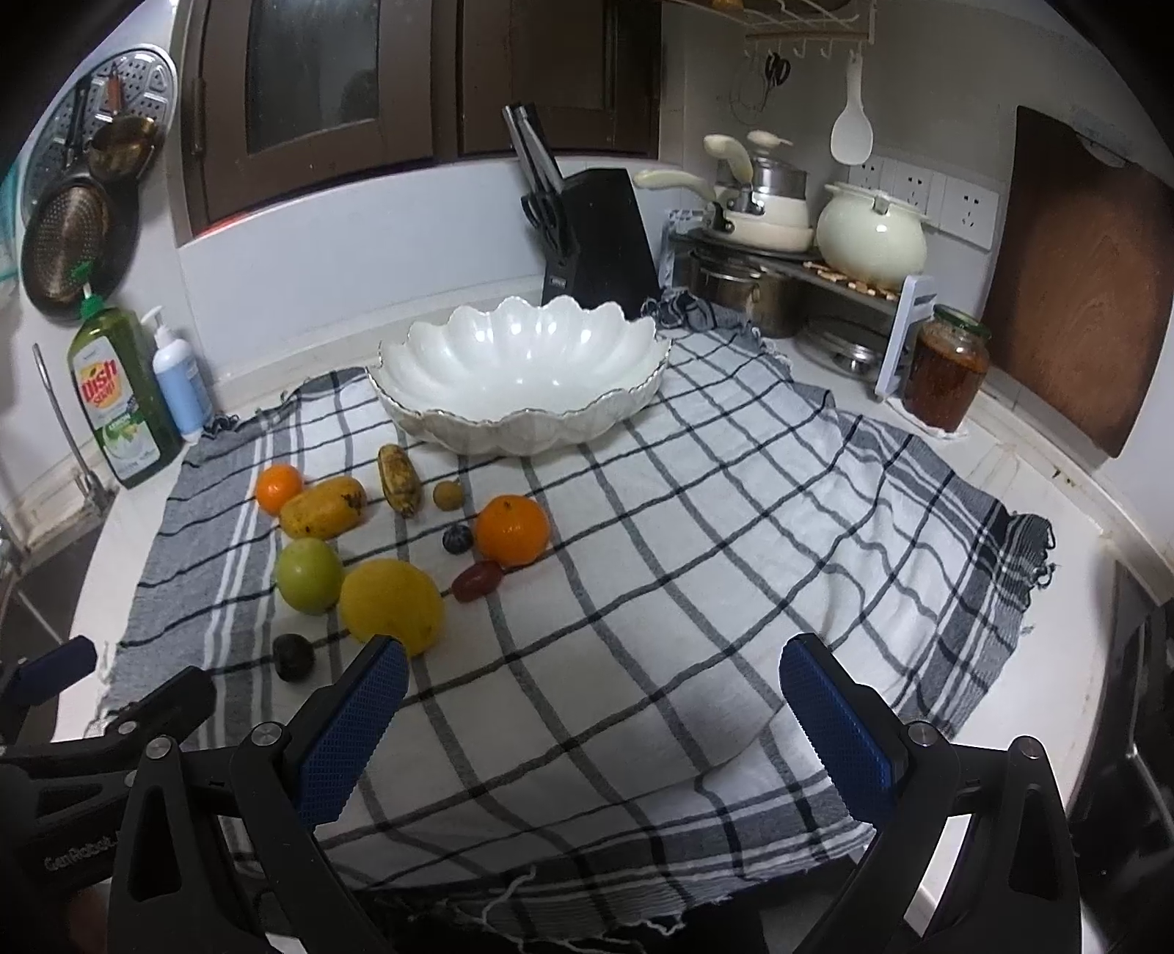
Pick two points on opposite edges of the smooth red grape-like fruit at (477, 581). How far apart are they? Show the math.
True size ≈ 3.4 cm
Edges: (453, 595), (501, 568)
Apparent size = sqrt((501 - 453)^2 + (595 - 568)^2) = 55 px
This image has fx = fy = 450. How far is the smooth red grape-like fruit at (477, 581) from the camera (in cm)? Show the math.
Depth = focal length * true size / apparent size = 450 * 3.4 / 55 = 27.8 cm
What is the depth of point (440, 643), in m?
0.245
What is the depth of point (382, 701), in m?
0.089
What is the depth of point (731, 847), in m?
0.173
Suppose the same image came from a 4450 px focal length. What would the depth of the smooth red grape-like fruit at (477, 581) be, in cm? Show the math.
Depth = focal length * true size / apparent size = 4450 * 3.4 / 55 = 275.1 cm
